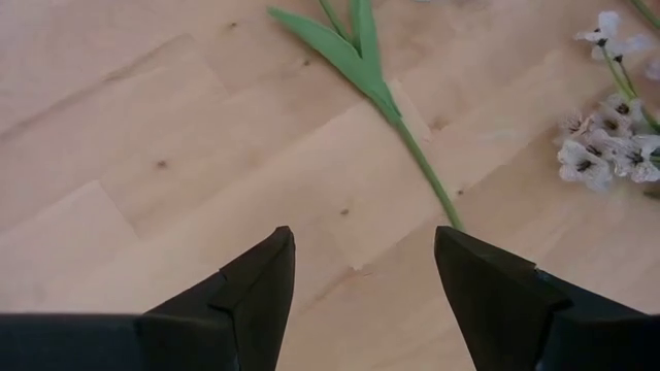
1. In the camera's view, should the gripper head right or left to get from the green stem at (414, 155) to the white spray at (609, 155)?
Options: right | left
right
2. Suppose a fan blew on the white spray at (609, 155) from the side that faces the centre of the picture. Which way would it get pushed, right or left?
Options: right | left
right
